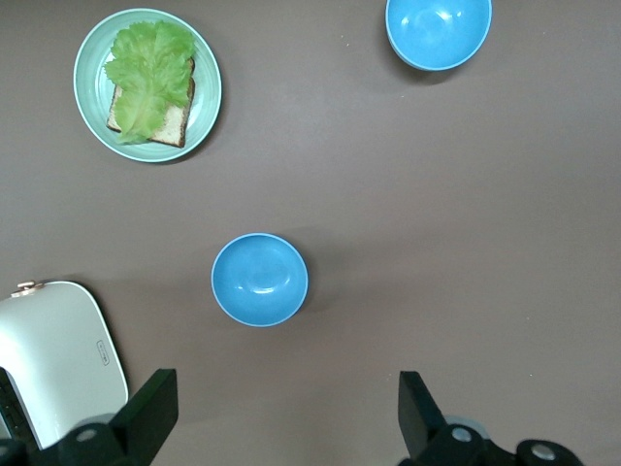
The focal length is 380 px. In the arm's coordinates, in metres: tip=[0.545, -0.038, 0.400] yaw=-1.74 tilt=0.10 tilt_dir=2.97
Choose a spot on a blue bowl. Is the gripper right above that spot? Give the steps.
Blue bowl: at (259, 279)
Spot straight below the gripper: (306, 227)
Offset right in the picture: about -0.072 m
Offset up in the picture: about -0.075 m
Picture right, in the arm's axes = (cos(yaw), sin(yaw)) = (cos(-1.74), sin(-1.74)) = (-0.168, -0.986)
Picture up, in the arm's axes = (-sin(yaw), cos(yaw)) = (0.986, -0.168)
Move = offset right * picture right + offset up * picture up = -0.072 * (-0.168, -0.986) + (-0.075) * (0.986, -0.168) = (-0.062, 0.084) m
Goal = tip + move = (0.545, -0.038) + (-0.062, 0.084) = (0.483, 0.046) m
Distance to move = sqrt((-0.062)^2 + 0.084^2) = 0.104 m
Lined up (within 0.02 m)? 0.104 >= 0.02, so no
